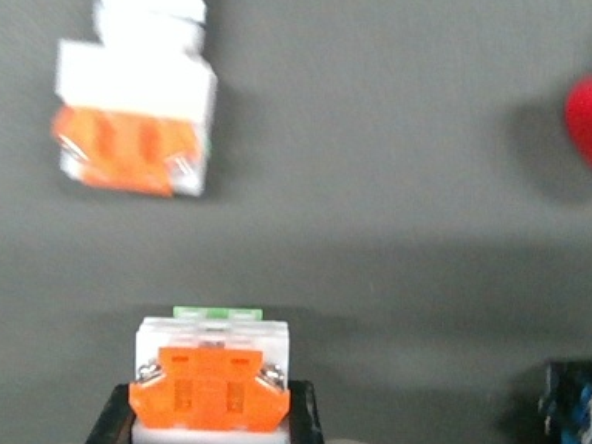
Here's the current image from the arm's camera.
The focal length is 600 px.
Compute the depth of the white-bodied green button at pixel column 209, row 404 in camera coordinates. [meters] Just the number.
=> 0.134
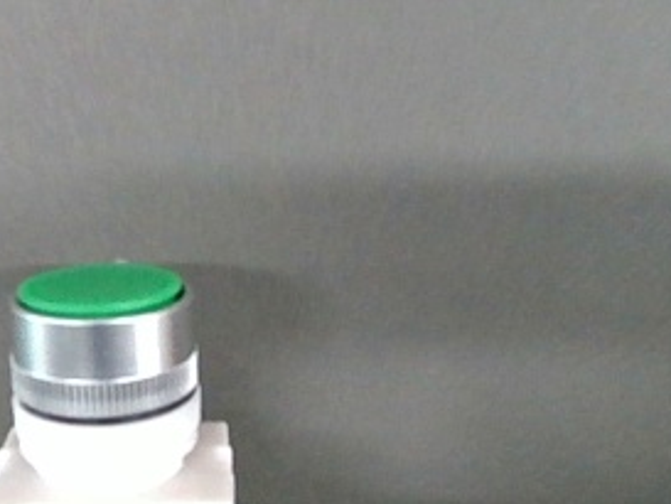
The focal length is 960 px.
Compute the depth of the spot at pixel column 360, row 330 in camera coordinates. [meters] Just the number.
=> 0.176
